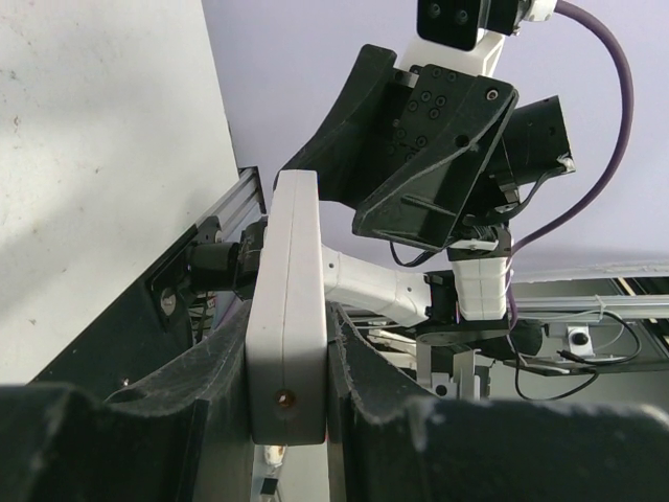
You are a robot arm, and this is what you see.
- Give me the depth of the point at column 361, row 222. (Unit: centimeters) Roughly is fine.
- around 22 centimeters
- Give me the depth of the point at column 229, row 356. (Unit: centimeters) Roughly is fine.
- around 9 centimeters
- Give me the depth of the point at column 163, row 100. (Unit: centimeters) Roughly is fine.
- around 53 centimeters
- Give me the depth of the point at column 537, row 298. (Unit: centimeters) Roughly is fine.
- around 86 centimeters
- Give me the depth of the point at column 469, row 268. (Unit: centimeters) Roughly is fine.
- around 44 centimeters
